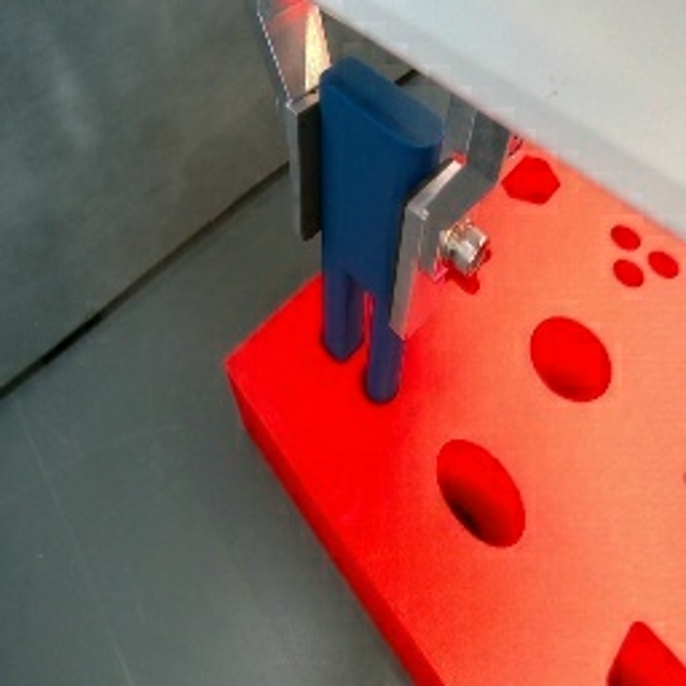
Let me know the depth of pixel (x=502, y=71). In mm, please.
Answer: approx. 70 mm
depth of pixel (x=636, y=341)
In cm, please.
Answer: approx. 19.2 cm
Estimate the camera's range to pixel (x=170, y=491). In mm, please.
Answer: approx. 219 mm
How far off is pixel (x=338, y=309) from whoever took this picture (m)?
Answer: approx. 0.168 m
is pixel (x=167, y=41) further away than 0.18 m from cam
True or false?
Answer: true
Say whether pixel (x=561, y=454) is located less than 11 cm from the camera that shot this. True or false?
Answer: false
